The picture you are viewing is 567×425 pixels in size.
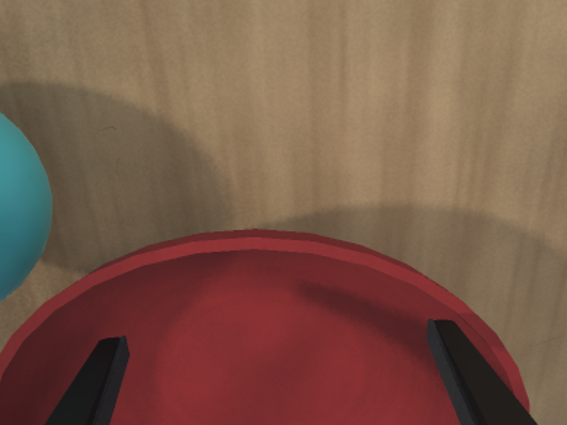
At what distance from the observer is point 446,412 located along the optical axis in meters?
0.177

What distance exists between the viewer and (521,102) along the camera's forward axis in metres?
0.149

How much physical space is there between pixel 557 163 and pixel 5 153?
0.142 metres

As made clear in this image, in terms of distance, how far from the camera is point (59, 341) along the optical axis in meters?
0.155

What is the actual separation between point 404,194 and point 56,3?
0.103m

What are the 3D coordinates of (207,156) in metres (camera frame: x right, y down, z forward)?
(-0.021, -0.015, 0.154)

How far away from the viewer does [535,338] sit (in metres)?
0.187

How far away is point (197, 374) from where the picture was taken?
0.612 ft

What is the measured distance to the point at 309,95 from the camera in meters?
0.147

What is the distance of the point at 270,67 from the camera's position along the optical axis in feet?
0.470

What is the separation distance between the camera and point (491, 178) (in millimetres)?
159

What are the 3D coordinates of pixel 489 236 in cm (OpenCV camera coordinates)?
(6.2, 0.7, 16.8)

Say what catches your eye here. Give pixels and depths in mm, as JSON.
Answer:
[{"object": "bowl", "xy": [251, 368], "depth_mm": 186}]

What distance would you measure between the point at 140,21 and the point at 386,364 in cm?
12.8
